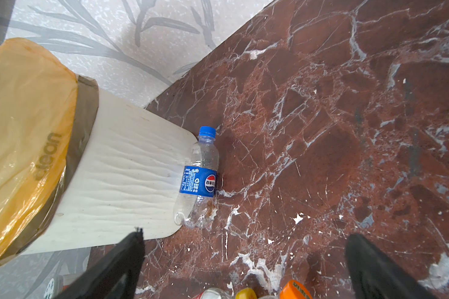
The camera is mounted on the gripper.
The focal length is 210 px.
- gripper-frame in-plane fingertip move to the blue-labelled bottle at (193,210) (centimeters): left 8.2, down 20.2
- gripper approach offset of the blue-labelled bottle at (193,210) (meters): 0.201
